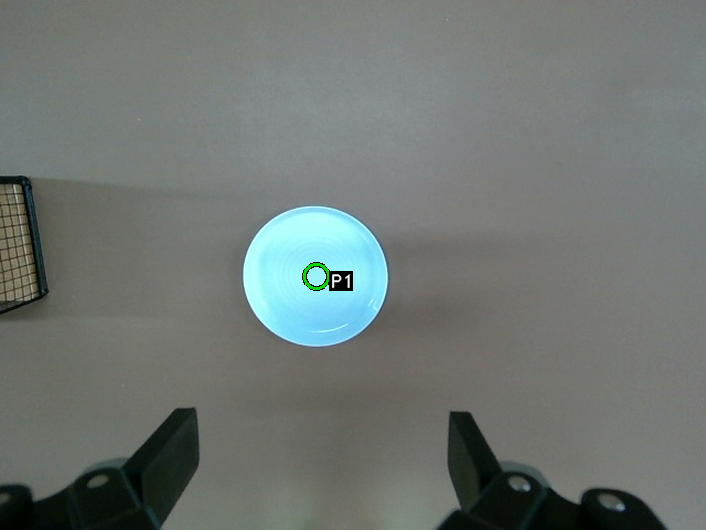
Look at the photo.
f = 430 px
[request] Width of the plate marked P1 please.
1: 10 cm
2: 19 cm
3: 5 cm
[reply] 2
